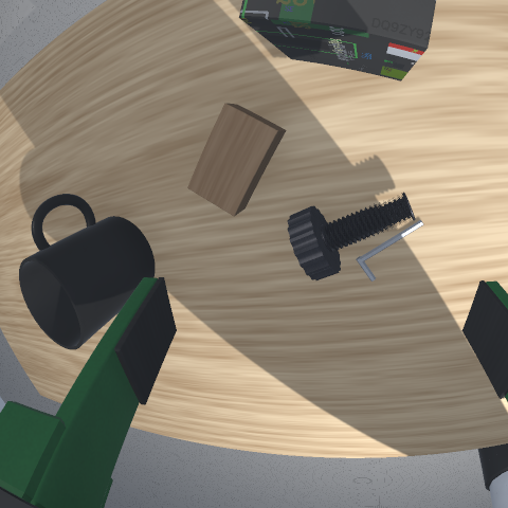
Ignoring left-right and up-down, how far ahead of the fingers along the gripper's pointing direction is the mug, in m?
0.094
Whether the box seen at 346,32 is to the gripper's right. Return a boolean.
True
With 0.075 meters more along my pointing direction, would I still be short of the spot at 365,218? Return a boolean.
True
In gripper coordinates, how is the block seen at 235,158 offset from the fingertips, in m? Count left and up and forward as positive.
[0.050, 0.020, 0.135]
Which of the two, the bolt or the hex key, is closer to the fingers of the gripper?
bolt
